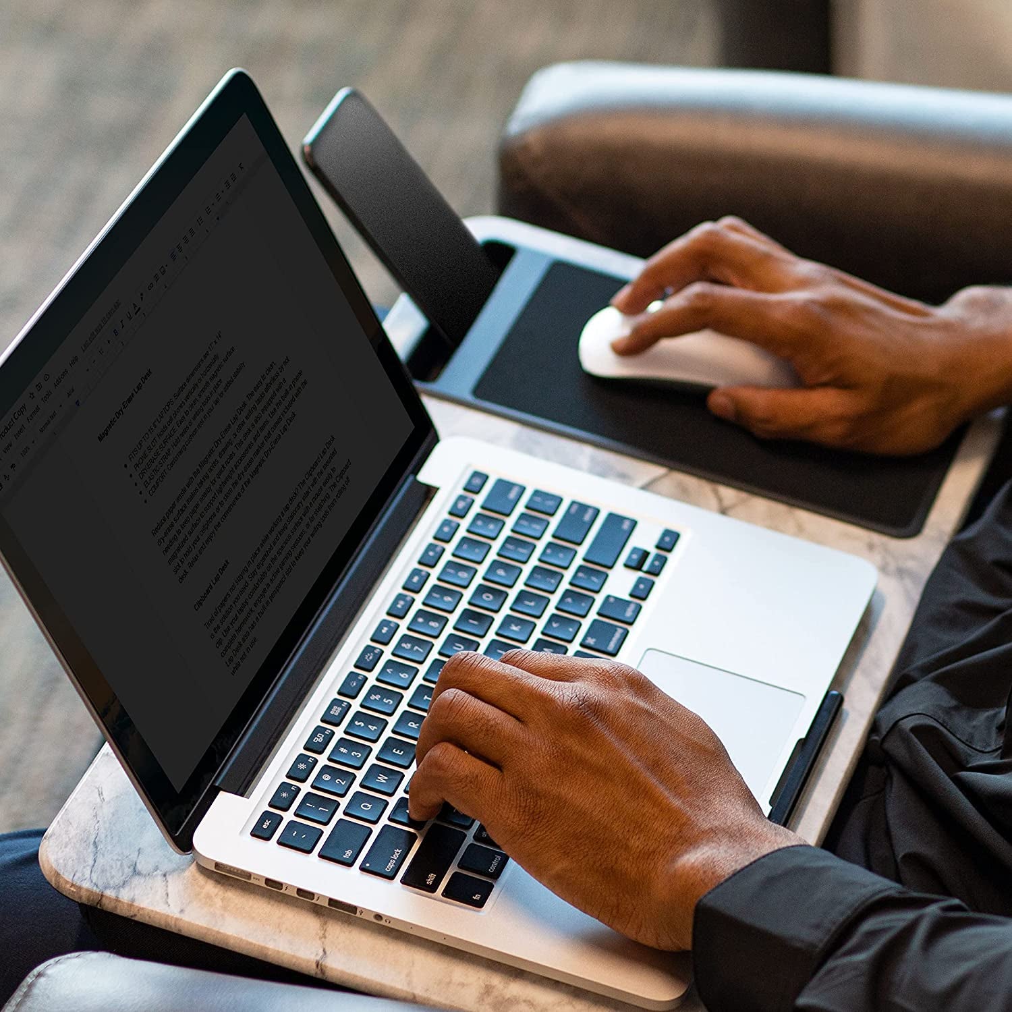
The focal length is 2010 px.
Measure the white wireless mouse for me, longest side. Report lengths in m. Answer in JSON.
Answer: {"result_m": 0.107}
